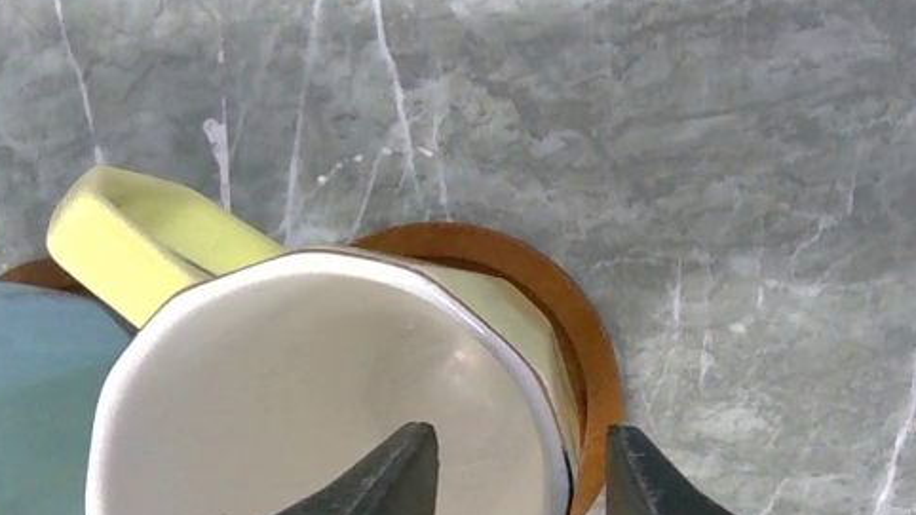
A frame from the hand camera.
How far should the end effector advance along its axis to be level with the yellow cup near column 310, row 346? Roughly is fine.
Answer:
Only counting the approach direction, the yellow cup near column 310, row 346 is forward of the fingertip plane by 2 cm.
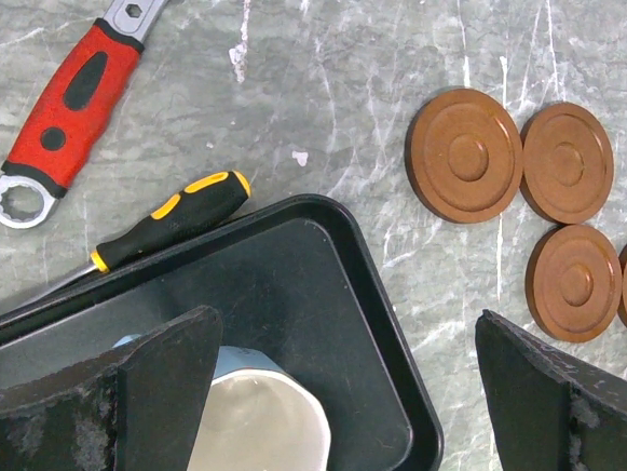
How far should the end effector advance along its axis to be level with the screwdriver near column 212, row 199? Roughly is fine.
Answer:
Only counting the approach direction, the screwdriver near column 212, row 199 is forward of the fingertip plane by 13 cm.
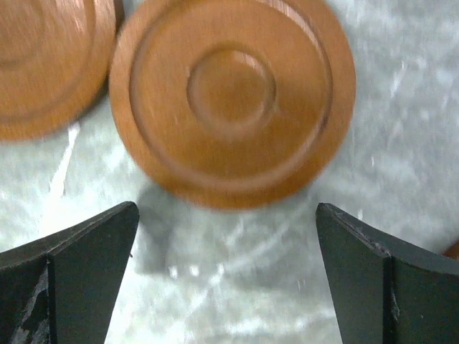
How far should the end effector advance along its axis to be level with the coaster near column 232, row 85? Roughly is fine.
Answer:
Only counting the approach direction, the coaster near column 232, row 85 is forward of the fingertip plane by 4 cm.
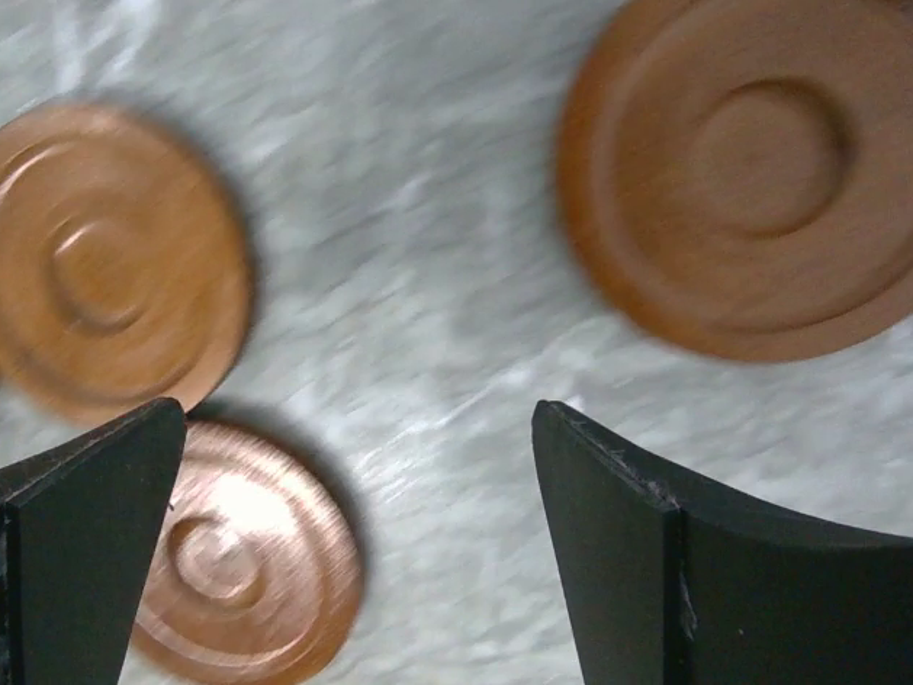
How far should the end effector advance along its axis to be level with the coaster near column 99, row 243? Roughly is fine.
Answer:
Only counting the approach direction, the coaster near column 99, row 243 is forward of the fingertip plane by 8 cm.
